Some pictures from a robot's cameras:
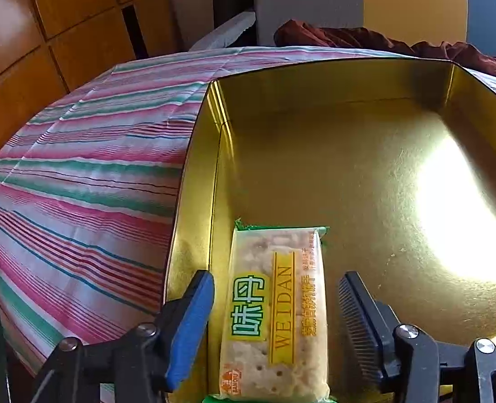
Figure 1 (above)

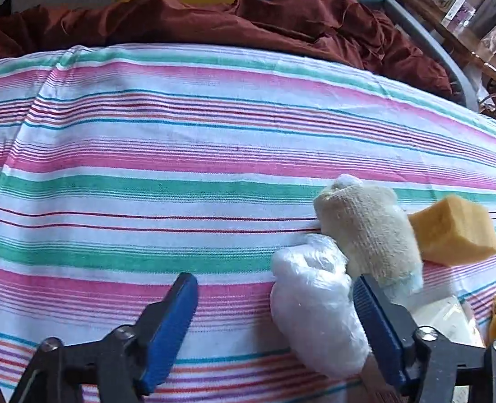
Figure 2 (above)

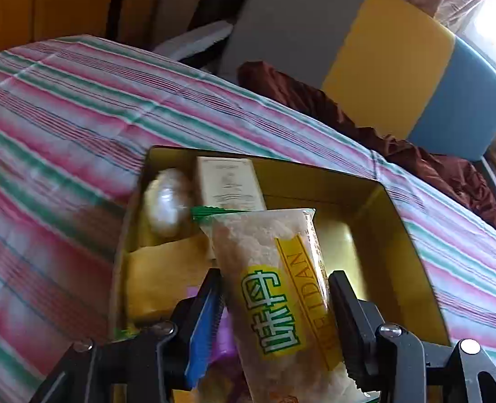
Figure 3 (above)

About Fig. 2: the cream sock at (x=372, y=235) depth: 13.5 cm
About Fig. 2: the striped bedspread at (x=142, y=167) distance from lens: 16.7 cm
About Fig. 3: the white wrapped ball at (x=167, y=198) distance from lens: 22.7 cm
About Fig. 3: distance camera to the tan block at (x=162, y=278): 18.9 cm
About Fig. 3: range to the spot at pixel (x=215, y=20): 89.3 cm
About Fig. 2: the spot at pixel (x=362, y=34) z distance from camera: 40.2 cm
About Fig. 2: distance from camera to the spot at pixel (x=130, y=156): 16.9 cm
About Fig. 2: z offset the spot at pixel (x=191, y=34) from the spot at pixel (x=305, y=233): 7.0 cm
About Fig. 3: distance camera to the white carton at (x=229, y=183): 24.4 cm
